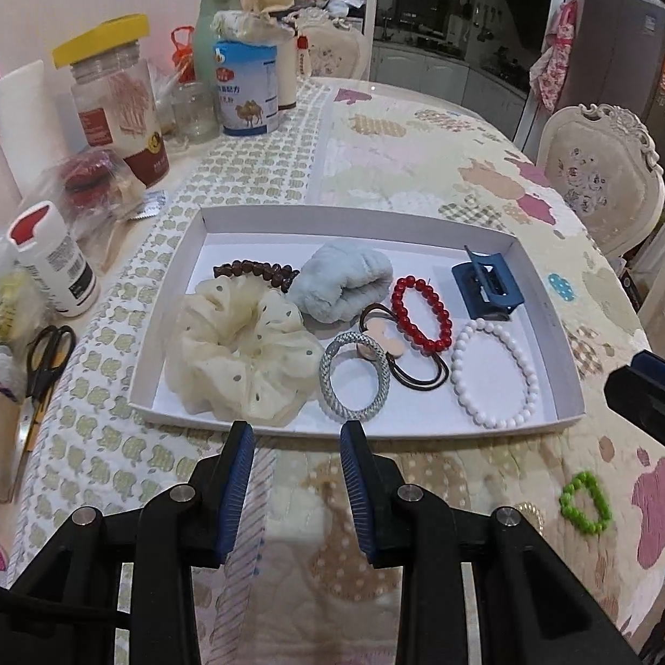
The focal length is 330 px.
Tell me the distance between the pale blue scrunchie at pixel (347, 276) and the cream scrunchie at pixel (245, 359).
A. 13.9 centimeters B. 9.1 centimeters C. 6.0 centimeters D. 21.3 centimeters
B. 9.1 centimeters
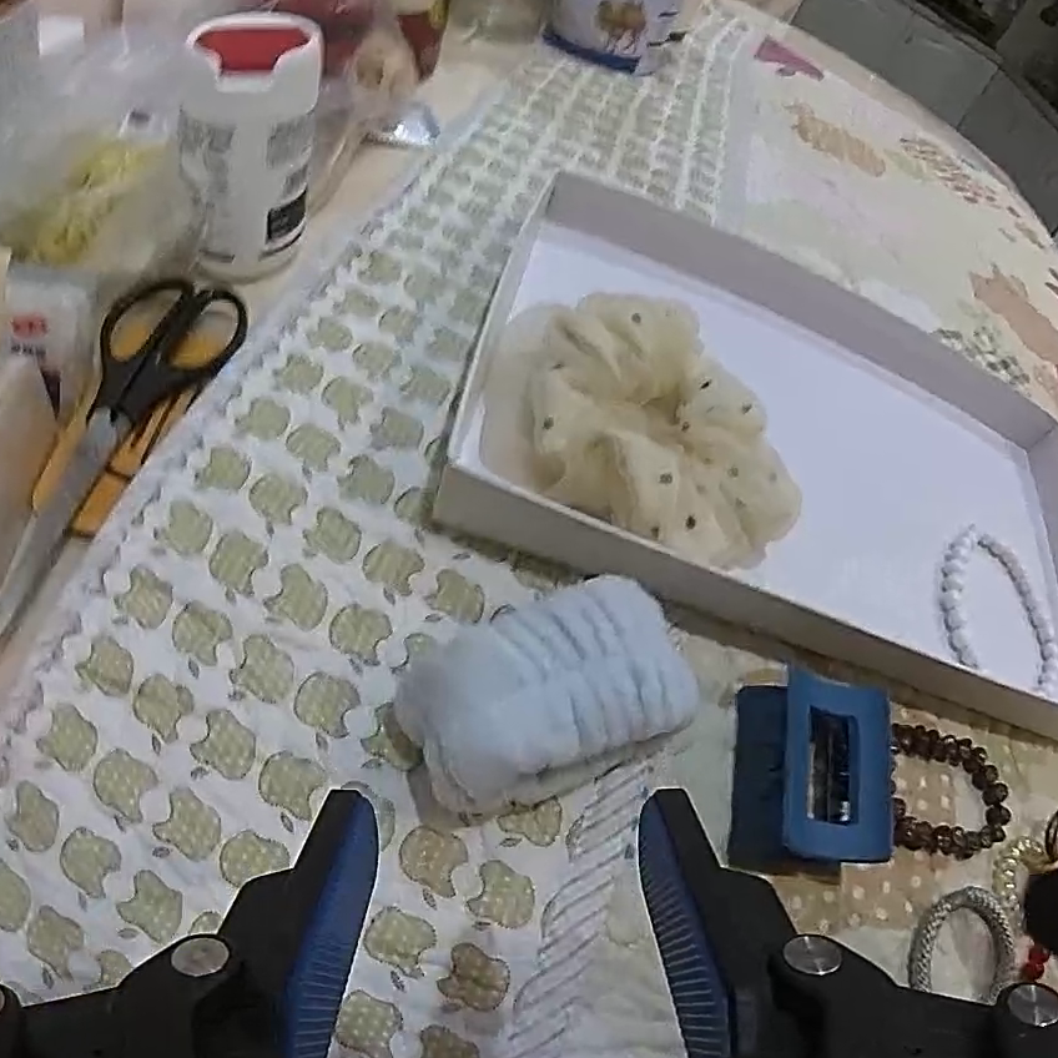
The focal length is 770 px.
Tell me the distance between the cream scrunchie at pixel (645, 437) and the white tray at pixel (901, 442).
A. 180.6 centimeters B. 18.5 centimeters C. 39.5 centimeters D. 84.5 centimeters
B. 18.5 centimeters
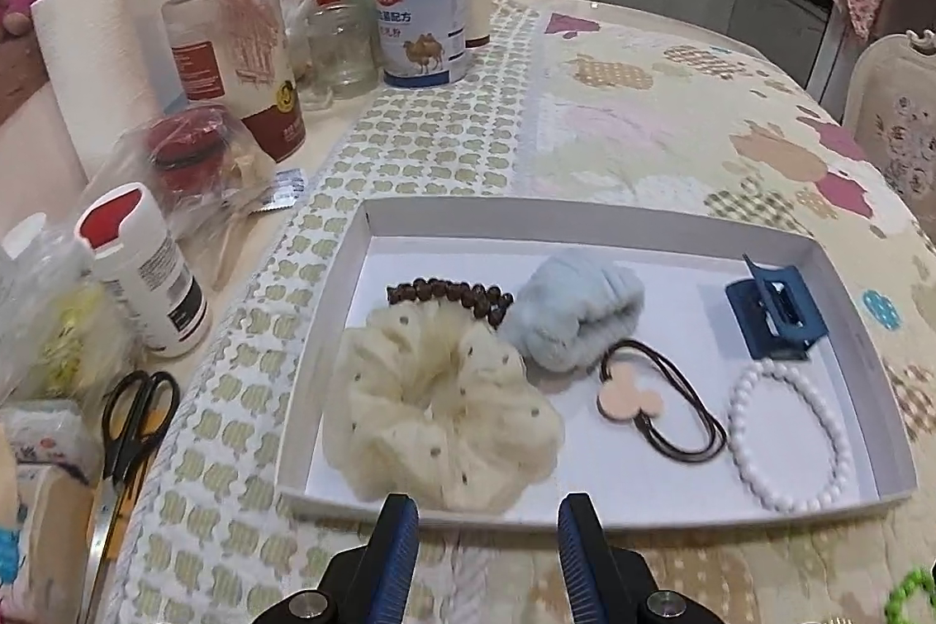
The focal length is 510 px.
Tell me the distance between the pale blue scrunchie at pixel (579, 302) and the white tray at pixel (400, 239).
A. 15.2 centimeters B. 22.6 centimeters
A. 15.2 centimeters
